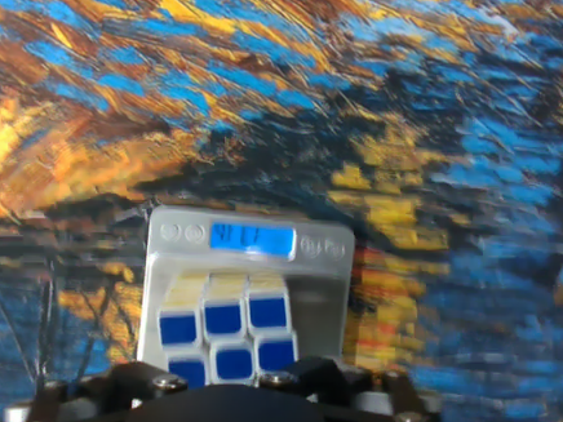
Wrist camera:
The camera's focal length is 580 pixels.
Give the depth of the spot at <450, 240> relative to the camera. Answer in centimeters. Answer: 31.5cm
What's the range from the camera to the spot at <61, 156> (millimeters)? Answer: 294mm
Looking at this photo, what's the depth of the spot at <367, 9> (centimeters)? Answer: 30.1cm
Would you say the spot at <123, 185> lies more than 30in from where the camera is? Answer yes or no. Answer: no
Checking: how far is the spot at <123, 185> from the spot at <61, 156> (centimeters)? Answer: 3.5cm
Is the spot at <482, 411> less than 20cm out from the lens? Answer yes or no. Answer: no
